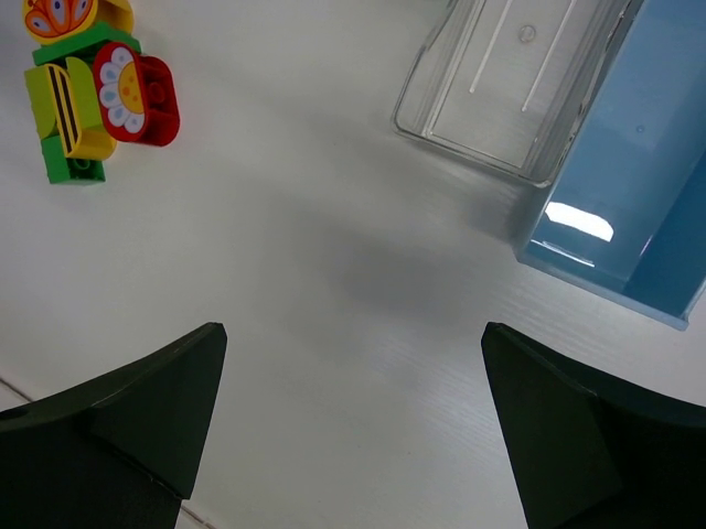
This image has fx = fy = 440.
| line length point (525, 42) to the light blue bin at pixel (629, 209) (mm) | 111 |
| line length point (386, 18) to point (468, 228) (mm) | 137 |
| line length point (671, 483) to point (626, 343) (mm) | 223 |
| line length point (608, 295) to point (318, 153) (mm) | 189 |
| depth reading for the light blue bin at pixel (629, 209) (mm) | 241 |
